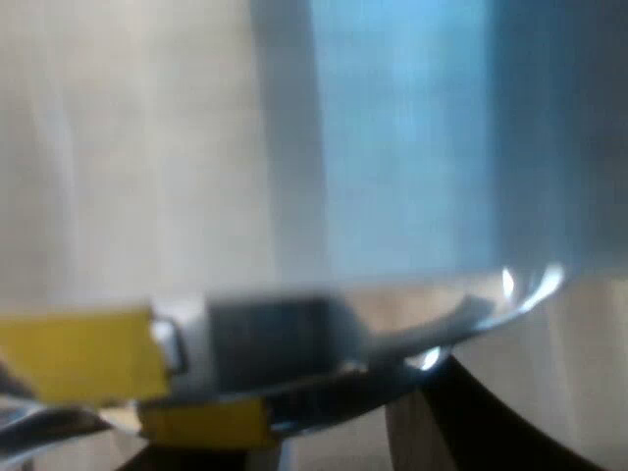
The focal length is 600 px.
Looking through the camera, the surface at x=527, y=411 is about forty centimetres away.
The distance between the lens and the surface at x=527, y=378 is forty centimetres.
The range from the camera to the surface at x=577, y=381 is thirty-nine centimetres.
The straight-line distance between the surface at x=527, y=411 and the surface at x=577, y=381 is four centimetres.
